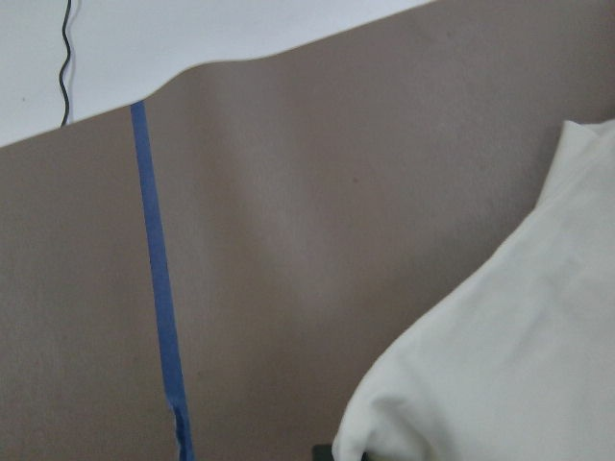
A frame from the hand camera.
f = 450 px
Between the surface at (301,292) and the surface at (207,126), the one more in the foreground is the surface at (301,292).
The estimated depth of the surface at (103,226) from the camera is 28.3 centimetres.
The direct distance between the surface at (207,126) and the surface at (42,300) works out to 15.0 centimetres.
